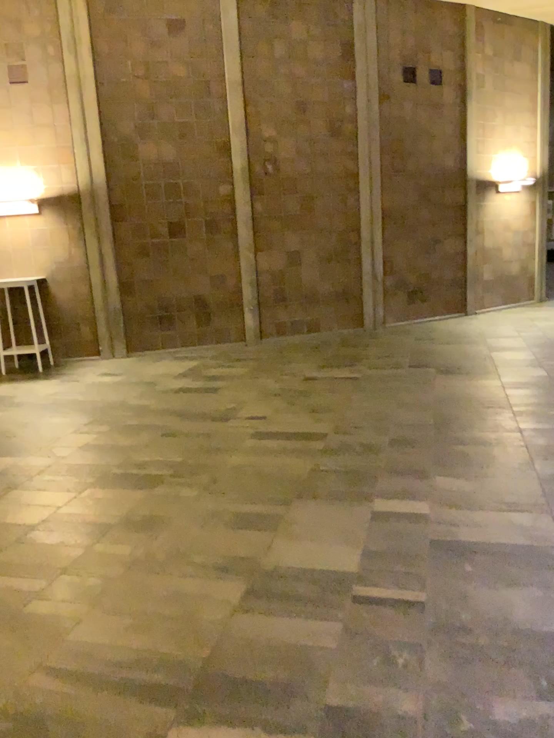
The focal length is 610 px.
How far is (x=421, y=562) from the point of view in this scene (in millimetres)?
2773

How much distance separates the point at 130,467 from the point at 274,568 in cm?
178

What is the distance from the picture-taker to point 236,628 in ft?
7.81

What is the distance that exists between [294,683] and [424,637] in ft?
1.72

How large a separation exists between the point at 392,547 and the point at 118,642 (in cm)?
130

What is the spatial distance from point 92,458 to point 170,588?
201 centimetres

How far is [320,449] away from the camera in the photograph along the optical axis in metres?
4.39

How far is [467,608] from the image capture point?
2.42 m

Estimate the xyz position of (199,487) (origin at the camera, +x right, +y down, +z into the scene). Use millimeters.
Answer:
(-478, 788, 3826)

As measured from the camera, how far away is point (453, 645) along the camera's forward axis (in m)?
2.20

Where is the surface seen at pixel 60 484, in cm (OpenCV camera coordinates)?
(-140, 81, 400)

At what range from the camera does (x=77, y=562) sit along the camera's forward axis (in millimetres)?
2961

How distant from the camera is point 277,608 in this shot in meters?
2.49

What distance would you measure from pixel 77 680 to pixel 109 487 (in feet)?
5.99

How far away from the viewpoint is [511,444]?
13.7 feet

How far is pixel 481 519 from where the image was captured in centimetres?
315

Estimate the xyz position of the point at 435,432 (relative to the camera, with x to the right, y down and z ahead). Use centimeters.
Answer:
(118, 53, 453)
